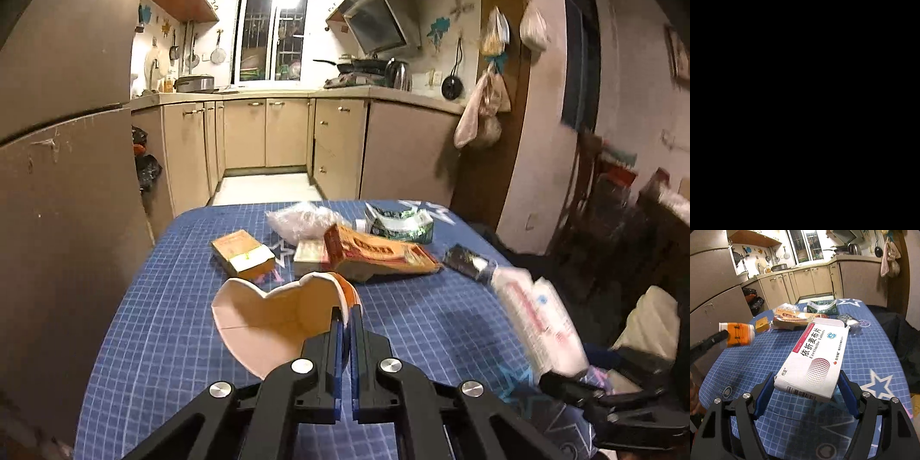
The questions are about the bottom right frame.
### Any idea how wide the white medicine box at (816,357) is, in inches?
2.3 inches

